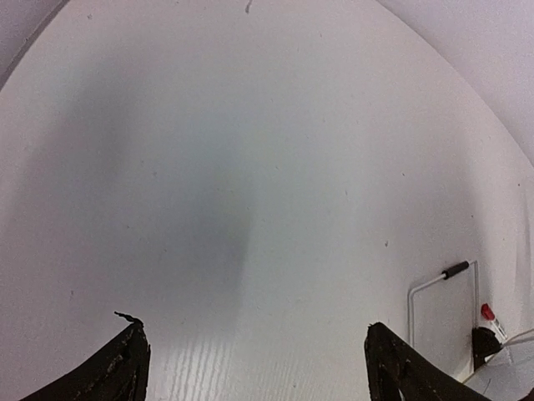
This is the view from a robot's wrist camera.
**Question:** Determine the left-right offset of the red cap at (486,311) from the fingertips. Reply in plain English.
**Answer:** Approximately 324 mm to the right.

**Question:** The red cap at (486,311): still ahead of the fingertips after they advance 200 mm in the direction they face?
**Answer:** No

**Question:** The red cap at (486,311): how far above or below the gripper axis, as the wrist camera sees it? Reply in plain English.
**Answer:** Go 188 mm down.

